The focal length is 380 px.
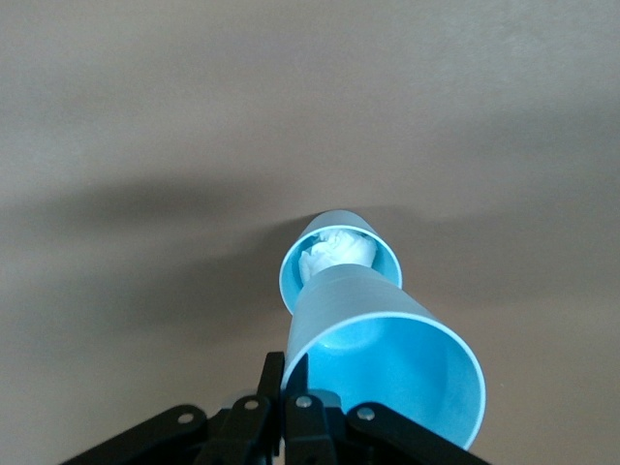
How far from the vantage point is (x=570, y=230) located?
30.4 cm

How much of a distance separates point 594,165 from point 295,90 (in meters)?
0.238

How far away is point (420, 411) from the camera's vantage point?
16.7cm

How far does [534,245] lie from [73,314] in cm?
40.8

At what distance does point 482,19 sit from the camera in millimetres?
264

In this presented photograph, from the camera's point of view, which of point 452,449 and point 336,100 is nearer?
point 452,449

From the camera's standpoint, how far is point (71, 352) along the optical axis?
0.349 metres

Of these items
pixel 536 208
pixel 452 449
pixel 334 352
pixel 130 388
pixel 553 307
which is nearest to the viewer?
pixel 452 449

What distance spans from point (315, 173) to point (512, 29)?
0.175 m

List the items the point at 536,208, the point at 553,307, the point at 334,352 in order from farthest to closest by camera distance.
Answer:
the point at 553,307 > the point at 536,208 > the point at 334,352

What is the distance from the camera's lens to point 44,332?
34.5cm

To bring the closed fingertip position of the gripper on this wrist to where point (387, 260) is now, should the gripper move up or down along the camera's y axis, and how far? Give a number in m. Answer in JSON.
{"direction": "up", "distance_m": 0.040}

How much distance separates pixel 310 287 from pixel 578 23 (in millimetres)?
265

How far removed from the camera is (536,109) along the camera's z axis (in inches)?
10.98

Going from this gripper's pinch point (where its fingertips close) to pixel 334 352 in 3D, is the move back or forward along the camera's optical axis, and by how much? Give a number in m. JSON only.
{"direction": "forward", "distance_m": 0.052}

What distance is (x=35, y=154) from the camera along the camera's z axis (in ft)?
0.978

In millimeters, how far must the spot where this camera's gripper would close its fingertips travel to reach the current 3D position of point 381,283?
58

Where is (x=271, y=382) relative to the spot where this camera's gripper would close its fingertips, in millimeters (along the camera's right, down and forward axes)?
(-4, -7, -31)

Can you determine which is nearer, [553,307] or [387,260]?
[387,260]

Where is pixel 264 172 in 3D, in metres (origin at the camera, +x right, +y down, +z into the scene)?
(-0.038, -0.049, 0.303)

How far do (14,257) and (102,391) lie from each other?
0.488ft

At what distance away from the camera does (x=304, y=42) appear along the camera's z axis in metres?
0.277

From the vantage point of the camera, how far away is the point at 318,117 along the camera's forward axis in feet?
0.956

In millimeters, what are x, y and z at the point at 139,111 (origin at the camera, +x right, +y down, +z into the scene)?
(-132, -94, 286)

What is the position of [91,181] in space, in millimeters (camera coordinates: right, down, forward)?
(-180, -43, 302)

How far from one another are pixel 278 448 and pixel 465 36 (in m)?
0.285
